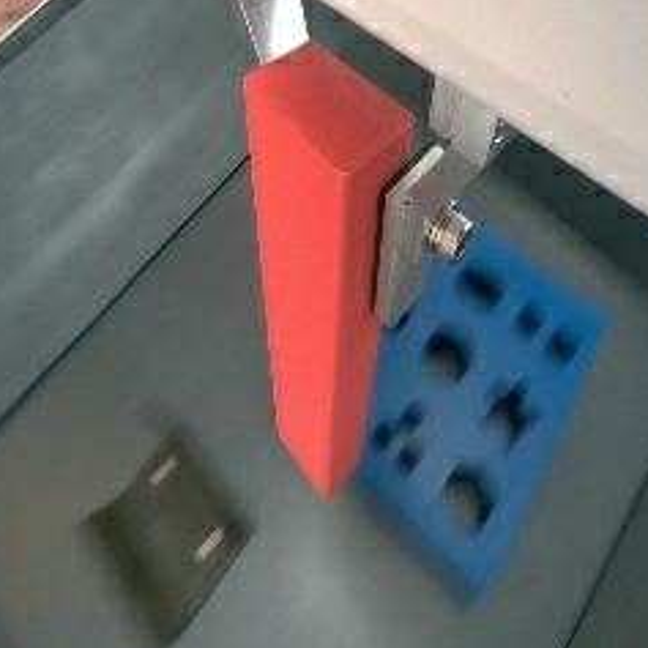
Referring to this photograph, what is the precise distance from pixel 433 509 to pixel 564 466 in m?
0.148

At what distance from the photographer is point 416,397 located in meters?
0.391

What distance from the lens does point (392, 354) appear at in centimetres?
40.7

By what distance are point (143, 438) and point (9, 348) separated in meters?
0.172

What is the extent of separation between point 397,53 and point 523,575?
46.4 centimetres

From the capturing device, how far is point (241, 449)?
17.45 inches

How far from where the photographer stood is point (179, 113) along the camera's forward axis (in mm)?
518

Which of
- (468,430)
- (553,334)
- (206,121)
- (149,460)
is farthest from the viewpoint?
(206,121)

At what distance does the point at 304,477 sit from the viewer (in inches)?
16.82

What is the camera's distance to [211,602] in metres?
0.400

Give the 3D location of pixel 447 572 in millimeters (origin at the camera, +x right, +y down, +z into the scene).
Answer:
(113, 172, 388)

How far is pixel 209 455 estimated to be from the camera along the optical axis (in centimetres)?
44.5

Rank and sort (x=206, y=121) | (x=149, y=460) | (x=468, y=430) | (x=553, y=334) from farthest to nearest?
(x=206, y=121) > (x=149, y=460) > (x=553, y=334) > (x=468, y=430)

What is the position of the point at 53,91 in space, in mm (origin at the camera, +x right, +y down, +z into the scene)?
(-295, -190, 463)

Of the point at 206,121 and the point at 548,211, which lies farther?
the point at 206,121

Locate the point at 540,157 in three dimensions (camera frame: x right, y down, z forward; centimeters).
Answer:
(23.7, -13.7, 46.4)

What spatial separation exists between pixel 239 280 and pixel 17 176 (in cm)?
24.8

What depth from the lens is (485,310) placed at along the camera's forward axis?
0.411 meters

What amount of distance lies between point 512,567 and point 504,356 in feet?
0.472

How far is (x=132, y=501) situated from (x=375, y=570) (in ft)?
0.813

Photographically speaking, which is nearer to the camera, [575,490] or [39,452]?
[575,490]

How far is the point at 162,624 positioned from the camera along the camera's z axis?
1.230 feet
